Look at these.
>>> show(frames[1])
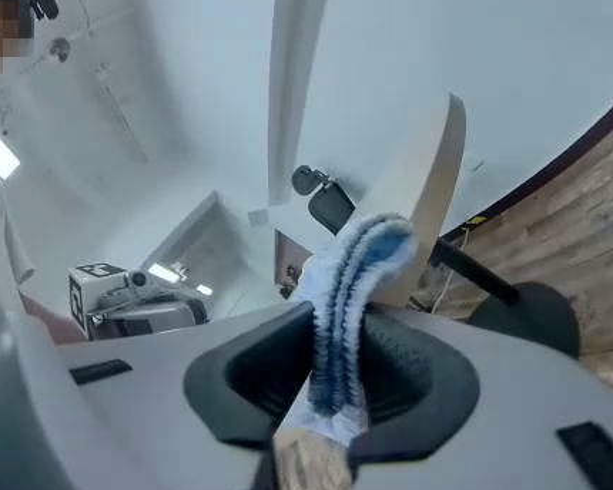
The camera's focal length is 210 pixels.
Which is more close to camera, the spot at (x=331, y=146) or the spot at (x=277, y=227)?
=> the spot at (x=331, y=146)
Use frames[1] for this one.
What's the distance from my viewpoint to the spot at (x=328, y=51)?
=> 2.5 feet
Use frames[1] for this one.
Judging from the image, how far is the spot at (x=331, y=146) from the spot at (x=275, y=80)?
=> 1.7 feet
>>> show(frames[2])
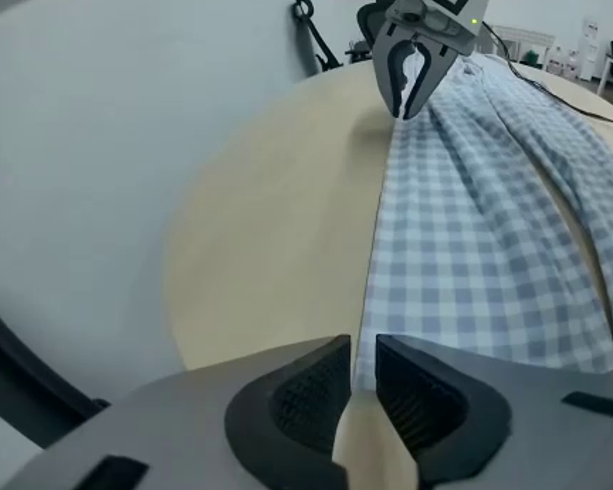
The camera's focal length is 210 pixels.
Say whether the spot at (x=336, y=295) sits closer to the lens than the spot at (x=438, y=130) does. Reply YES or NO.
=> YES
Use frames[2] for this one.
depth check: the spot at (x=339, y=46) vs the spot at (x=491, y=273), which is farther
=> the spot at (x=339, y=46)
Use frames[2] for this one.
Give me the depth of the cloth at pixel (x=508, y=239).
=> 0.4 feet
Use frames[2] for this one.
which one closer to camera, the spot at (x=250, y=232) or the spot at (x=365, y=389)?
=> the spot at (x=365, y=389)
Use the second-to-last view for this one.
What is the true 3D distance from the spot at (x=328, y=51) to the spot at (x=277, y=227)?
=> 6.4 feet
